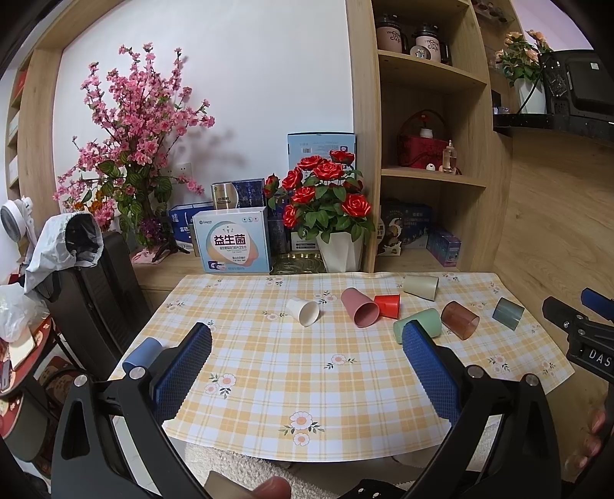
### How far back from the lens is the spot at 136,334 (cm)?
72.6 cm.

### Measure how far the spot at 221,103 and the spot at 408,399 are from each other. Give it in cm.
122.0 cm.

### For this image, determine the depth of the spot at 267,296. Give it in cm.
68.5 cm.

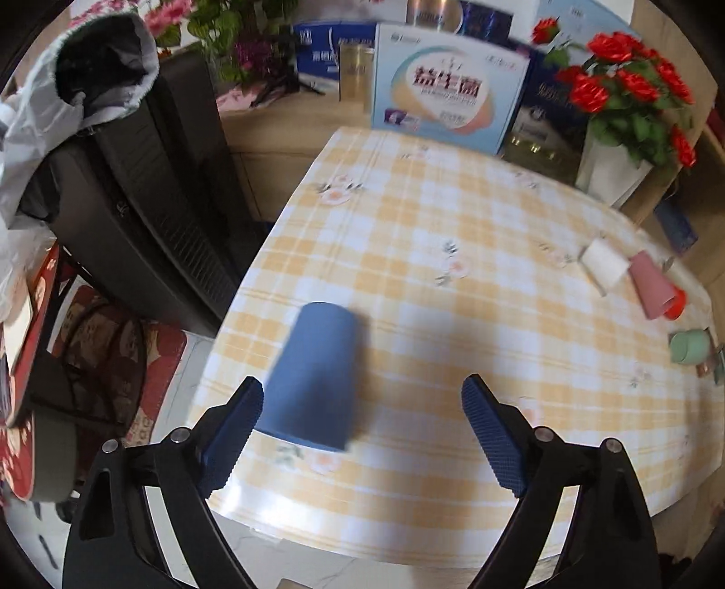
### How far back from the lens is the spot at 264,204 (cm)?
62.1 cm.

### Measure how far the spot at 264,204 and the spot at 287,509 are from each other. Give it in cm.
62.7 cm.

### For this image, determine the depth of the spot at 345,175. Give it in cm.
36.7 cm.

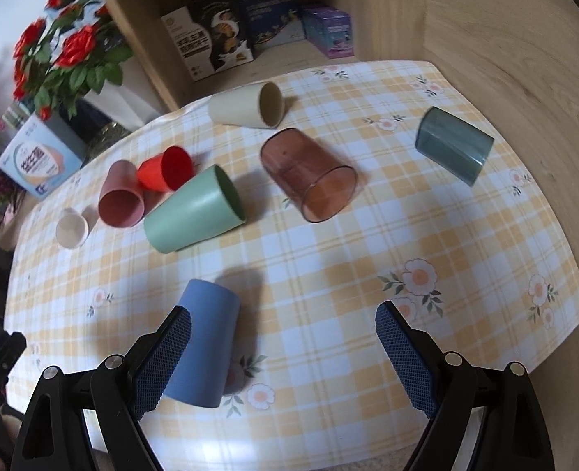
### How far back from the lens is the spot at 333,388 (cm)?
19.3 cm.

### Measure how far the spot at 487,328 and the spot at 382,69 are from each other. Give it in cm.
46.0 cm.

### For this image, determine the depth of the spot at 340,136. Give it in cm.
32.6 cm.

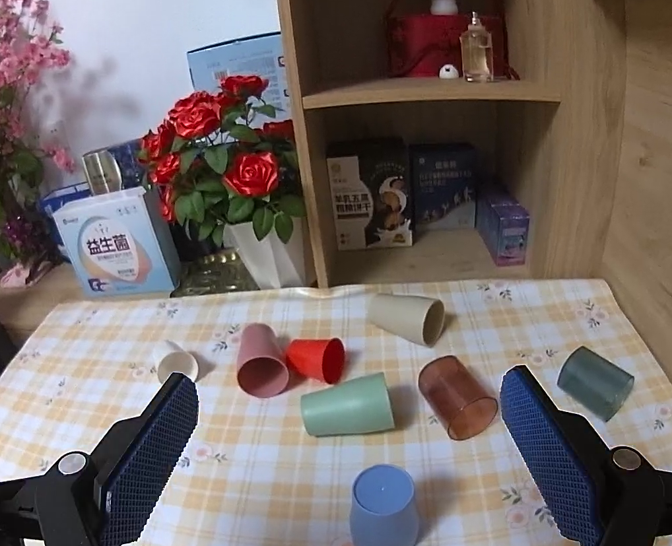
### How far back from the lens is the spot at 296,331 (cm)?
66.5 cm.

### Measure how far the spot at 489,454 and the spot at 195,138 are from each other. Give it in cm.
56.6 cm.

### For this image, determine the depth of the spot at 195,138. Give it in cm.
53.6 cm.

